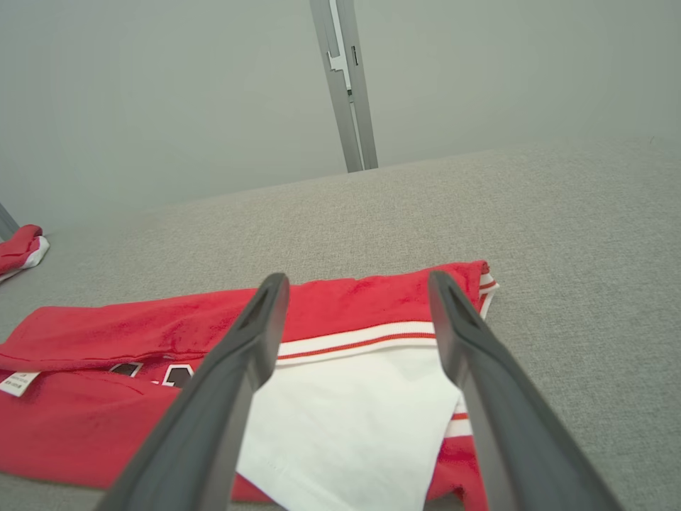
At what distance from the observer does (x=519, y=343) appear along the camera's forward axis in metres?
0.23

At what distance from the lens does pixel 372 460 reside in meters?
0.18

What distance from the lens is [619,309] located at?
229 mm

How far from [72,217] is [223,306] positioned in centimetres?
95.8

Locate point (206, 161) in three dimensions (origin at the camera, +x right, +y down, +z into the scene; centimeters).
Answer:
(-32.4, -22.7, 84.8)

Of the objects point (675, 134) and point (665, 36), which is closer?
point (665, 36)

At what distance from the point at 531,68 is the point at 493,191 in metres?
0.48

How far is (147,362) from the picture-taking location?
10.98 inches

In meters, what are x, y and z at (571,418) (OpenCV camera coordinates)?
(0.129, 0.091, 0.190)

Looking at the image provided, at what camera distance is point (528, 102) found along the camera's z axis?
0.72m

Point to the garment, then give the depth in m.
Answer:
(175,341), 0.273 m

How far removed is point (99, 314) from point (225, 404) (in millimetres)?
329

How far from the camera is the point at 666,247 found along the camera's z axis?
10.35 inches

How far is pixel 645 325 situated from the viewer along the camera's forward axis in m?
0.22

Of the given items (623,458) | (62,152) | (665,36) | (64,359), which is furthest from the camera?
(62,152)

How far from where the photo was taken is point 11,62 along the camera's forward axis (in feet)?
2.41

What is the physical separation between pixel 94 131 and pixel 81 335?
2.415ft

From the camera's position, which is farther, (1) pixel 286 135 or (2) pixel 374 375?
(1) pixel 286 135
